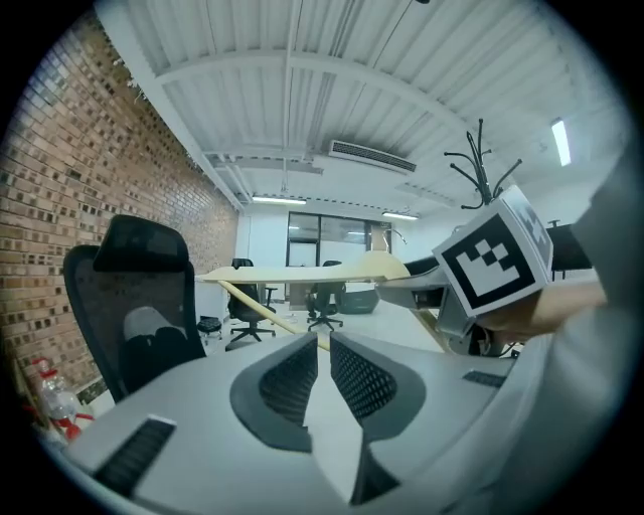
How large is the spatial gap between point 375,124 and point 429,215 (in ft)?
16.883

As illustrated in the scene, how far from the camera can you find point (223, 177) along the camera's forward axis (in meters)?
3.674

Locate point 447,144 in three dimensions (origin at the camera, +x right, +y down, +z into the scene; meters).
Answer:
(2.532, -2.271, 2.200)

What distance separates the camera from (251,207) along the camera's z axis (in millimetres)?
5556

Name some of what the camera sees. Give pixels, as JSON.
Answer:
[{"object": "hanger", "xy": [303, 275]}]

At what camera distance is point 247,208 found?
18.073 feet

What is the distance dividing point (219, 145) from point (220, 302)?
3.358 metres

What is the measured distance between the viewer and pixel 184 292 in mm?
648

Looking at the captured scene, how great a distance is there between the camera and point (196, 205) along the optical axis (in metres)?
2.531

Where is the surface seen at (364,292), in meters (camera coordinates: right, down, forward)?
(1.224, 1.144, 4.437)

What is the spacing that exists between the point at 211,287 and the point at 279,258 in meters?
3.158

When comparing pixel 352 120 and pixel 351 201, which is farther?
pixel 351 201

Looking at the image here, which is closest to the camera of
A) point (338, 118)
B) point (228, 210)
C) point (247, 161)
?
point (338, 118)

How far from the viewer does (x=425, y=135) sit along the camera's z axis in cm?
215.0

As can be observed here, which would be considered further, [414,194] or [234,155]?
[414,194]

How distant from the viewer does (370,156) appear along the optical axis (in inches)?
101.05

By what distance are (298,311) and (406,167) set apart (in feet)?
15.564

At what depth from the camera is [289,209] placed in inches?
237.77
